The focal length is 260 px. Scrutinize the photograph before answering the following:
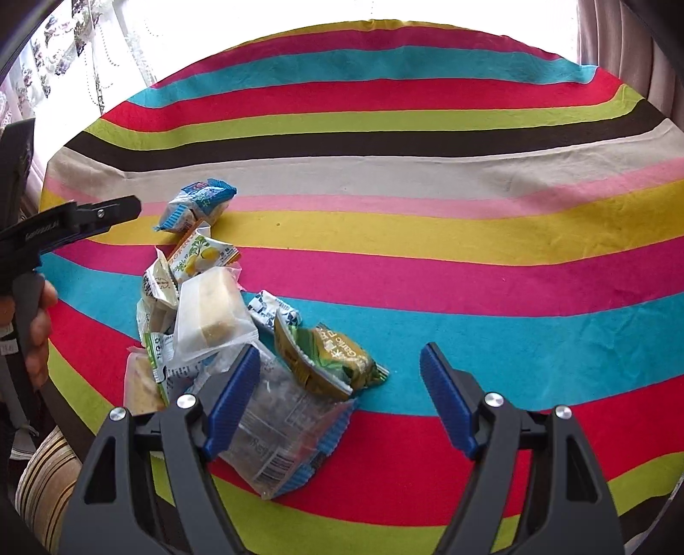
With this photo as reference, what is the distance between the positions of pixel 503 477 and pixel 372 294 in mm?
143

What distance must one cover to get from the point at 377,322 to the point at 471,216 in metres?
0.124

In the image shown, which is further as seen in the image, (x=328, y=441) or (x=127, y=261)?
(x=127, y=261)

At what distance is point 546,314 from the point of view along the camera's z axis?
0.473ft

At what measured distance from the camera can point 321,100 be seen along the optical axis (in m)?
0.301

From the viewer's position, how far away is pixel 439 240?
0.193m

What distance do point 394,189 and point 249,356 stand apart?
193 millimetres

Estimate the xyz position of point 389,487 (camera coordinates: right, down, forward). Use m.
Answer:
(0.026, 0.111, 0.108)

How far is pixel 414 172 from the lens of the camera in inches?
9.34

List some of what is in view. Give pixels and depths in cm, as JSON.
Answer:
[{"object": "barcode", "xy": [275, 468], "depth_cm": 10.1}]

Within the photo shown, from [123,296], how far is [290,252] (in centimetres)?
20.0

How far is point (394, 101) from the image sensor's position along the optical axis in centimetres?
28.0

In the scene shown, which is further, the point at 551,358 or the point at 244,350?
the point at 551,358

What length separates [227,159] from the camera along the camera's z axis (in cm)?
29.4

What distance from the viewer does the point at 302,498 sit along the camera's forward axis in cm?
10.9

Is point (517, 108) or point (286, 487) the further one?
point (517, 108)

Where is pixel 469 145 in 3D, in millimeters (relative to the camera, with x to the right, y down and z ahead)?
(138, -146, 233)

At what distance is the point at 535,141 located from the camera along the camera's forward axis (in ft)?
0.634
